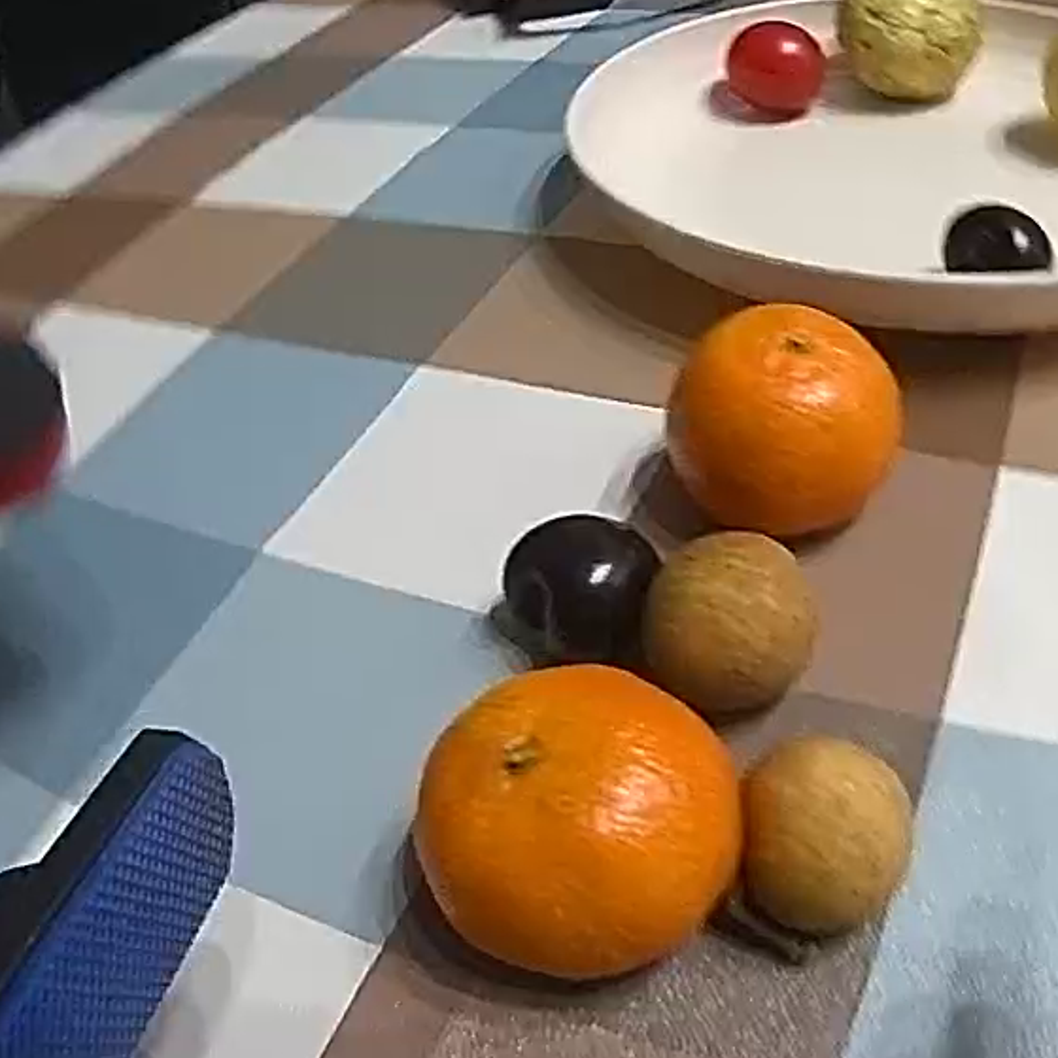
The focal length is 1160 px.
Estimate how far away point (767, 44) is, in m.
0.357
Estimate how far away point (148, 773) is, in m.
0.096
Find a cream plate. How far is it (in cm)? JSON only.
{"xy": [828, 206], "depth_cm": 32.0}
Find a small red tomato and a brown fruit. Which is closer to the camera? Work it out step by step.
Small red tomato: at (775, 61), depth: about 35.6 cm
Brown fruit: at (733, 614), depth: about 17.5 cm
Comparison: 17.5 < 35.6
Closer to the camera: brown fruit
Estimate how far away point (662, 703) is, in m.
0.150
